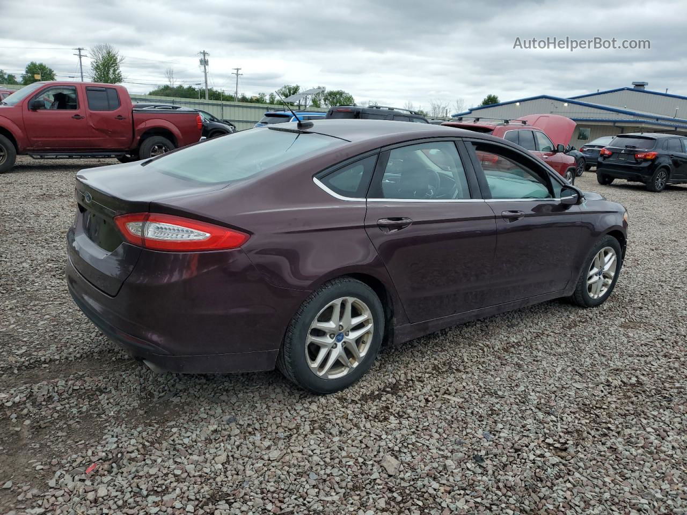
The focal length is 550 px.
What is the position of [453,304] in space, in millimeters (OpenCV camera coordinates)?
(742, 320, 3688)

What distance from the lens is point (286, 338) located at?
290 cm

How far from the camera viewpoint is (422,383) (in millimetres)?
3447

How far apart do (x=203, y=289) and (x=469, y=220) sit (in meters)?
1.85

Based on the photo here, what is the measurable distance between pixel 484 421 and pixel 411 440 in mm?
482

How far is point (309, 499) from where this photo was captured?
239 cm

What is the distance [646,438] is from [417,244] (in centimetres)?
164

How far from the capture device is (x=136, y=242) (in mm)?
2604

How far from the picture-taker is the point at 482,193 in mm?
3787

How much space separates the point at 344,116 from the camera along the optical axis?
13.6m

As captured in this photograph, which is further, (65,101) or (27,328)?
(65,101)

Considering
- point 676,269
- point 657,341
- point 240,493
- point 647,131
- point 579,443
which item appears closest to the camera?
point 240,493

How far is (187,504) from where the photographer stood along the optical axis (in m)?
2.31

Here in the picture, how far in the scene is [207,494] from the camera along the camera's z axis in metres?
2.38

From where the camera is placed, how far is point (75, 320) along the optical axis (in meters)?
4.02

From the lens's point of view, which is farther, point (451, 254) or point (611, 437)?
point (451, 254)

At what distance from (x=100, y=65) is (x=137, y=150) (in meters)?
47.1

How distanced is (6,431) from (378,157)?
242 centimetres

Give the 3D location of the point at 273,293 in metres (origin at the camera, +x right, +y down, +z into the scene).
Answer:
(-0.35, 0.18, 2.74)

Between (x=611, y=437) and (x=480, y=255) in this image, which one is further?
(x=480, y=255)

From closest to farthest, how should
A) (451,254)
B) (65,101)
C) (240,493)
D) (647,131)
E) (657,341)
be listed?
1. (240,493)
2. (451,254)
3. (657,341)
4. (65,101)
5. (647,131)

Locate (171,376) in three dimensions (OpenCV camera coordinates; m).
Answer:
(-1.05, 0.73, 3.33)

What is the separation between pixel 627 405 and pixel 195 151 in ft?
10.4
